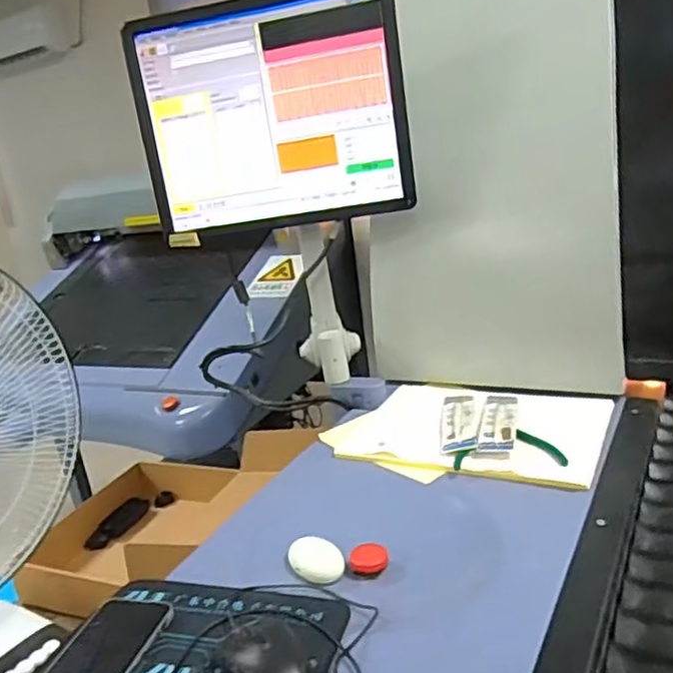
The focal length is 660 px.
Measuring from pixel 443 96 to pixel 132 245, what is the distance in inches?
73.41

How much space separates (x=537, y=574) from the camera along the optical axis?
600 millimetres

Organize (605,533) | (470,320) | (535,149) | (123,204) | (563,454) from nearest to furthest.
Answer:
(605,533) < (563,454) < (535,149) < (470,320) < (123,204)

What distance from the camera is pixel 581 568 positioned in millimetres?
602

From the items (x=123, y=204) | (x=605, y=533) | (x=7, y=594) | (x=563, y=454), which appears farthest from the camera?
(x=123, y=204)

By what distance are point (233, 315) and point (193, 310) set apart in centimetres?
26.2

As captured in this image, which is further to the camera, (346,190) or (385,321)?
(385,321)

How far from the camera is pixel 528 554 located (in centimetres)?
62.9

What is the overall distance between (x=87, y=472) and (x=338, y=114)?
6.416ft

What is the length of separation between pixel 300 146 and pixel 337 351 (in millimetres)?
314

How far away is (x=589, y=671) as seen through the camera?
49.3 centimetres

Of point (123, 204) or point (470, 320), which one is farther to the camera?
point (123, 204)

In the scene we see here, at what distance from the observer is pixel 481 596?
0.584 m

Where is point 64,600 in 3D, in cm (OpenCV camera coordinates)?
(-46.0, 44.6, 108.8)

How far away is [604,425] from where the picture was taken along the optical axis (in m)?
0.859

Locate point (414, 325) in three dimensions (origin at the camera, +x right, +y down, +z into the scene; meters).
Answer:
(0.121, -0.016, 1.038)

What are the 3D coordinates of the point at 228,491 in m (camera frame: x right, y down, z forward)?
(-0.214, 0.307, 1.295)

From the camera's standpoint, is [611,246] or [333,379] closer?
[611,246]

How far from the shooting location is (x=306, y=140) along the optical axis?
0.931m

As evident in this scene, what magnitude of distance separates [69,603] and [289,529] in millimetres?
582

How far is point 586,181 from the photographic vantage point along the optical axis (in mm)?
888

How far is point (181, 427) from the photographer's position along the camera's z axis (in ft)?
5.387

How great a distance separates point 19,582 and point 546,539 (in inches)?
35.94
